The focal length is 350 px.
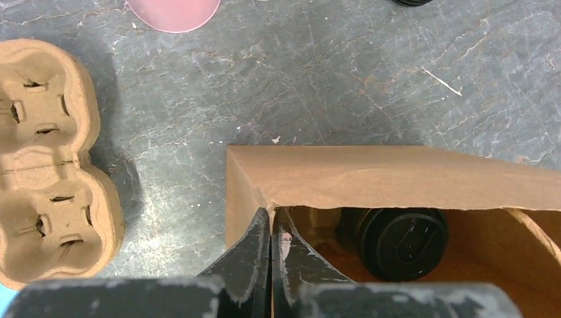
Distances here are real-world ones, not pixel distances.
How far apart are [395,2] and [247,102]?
22.1cm

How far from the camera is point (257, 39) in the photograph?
405 millimetres

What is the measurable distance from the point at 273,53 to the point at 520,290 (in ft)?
1.096

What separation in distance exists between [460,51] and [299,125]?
0.236m

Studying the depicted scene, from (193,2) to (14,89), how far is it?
0.628ft

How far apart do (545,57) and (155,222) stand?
1.834 ft

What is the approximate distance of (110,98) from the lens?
37.7 centimetres

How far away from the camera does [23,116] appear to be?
13.01 inches

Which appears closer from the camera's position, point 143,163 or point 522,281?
point 522,281

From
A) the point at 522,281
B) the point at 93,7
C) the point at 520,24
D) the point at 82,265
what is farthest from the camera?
the point at 520,24

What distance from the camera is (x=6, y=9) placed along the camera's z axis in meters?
0.351

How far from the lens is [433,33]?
45.0 cm

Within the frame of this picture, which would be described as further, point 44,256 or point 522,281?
point 44,256

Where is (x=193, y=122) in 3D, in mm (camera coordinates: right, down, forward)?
(-99, -41, 397)

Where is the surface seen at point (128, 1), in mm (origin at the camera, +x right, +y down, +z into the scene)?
(-150, -155, 345)

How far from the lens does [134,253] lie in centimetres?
39.5

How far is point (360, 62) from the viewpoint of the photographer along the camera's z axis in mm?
432

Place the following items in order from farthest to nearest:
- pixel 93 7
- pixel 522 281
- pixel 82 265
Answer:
1. pixel 93 7
2. pixel 82 265
3. pixel 522 281

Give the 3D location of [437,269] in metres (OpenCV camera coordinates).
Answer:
(0.152, 0.108, 0.336)

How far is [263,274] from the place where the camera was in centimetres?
8.0

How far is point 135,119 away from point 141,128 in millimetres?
12

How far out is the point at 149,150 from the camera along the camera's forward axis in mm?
390
